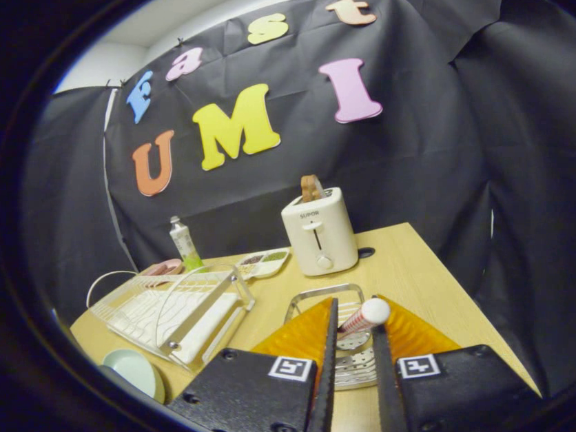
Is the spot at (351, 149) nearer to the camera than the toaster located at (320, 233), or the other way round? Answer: The toaster located at (320, 233) is closer.
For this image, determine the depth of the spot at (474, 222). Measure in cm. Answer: Close to 58.4 centimeters.
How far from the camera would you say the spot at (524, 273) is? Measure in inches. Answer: Close to 14.2 inches.
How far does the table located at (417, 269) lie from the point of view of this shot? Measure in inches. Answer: About 12.8 inches from the camera.
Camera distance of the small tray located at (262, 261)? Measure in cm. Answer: Depth: 59.6 centimeters.
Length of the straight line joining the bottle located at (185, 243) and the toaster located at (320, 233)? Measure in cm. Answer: It comes to 42.4 centimeters.
